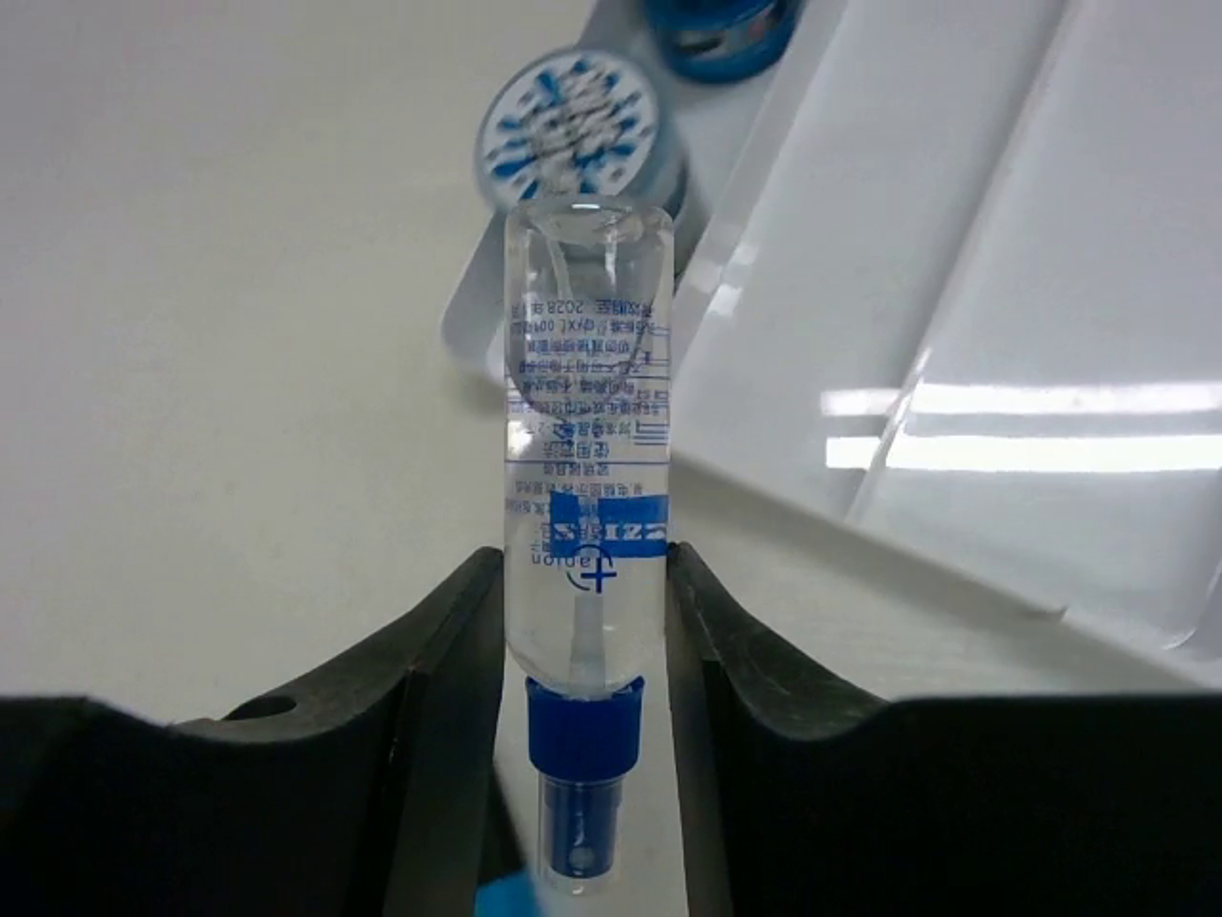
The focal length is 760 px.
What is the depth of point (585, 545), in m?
0.13
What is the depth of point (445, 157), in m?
0.33
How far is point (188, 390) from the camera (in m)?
0.35
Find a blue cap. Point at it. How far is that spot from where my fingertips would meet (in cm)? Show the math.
Where the fingertips would meet: pixel (588, 561), depth ≈ 14.9 cm
Blue cap: pixel (583, 740), depth ≈ 13.4 cm
Ahead = object depth - fingertip depth = 13.4 - 14.9 = -1.5 cm
Right of the fingertips ≈ 0.0 cm
Down from the fingertips ≈ 3.0 cm
Distance = √(ahead² + right² + down²) = √((-1.5)² + 0.0² + 3.0²) = 3.4 cm
